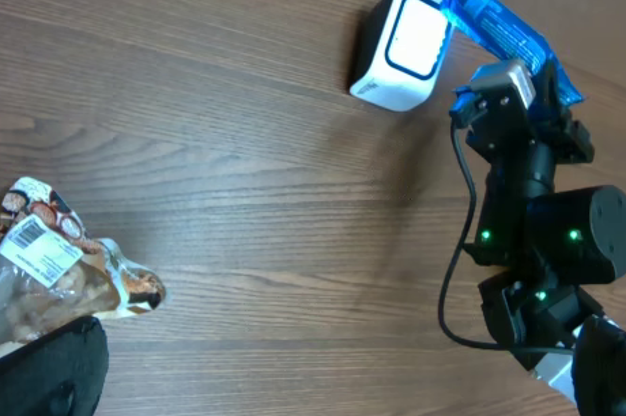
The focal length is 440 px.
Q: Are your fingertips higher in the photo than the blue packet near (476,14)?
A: no
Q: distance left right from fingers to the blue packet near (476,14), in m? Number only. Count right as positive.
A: 0.144
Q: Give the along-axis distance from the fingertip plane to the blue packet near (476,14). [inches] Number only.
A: 15.9
